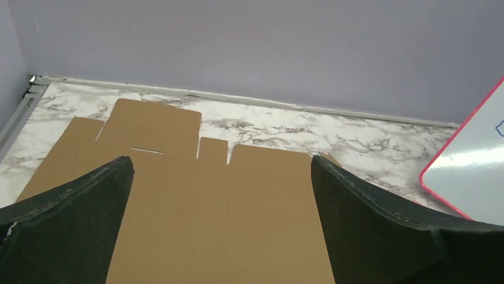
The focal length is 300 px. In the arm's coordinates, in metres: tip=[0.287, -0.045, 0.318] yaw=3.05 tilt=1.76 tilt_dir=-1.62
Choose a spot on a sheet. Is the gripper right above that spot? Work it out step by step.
Sheet: at (250, 219)
Spot straight below the gripper: below the image
Offset right in the image ~ 0.106 m
Offset up in the image ~ 0.178 m
Image right, in the arm's axes = (cos(yaw), sin(yaw)) = (cos(3.05), sin(3.05)) = (-0.996, 0.091)
Image up, in the arm's axes = (-sin(yaw), cos(yaw)) = (-0.091, -0.996)
Move = offset right * image right + offset up * image up = 0.106 * (-0.996, 0.091) + 0.178 * (-0.091, -0.996) = (-0.122, -0.168) m
Target = tip + move = (0.287, -0.045) + (-0.122, -0.168) = (0.165, -0.213) m
Length of the move = sqrt((-0.122)**2 + (-0.168)**2) = 0.208 m
Lined up (within 0.02 m)? 0.208 >= 0.02, so no
